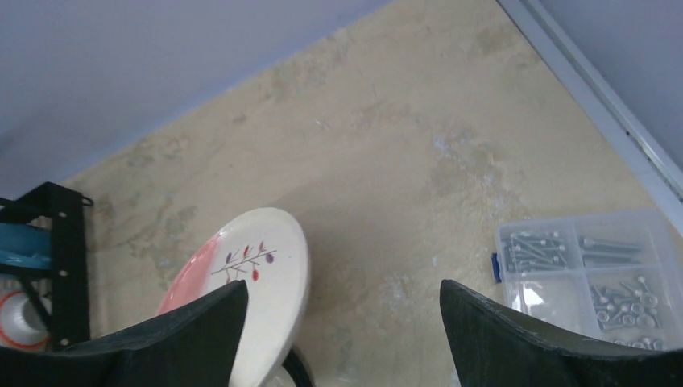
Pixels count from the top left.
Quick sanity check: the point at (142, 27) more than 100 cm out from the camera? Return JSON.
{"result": false}

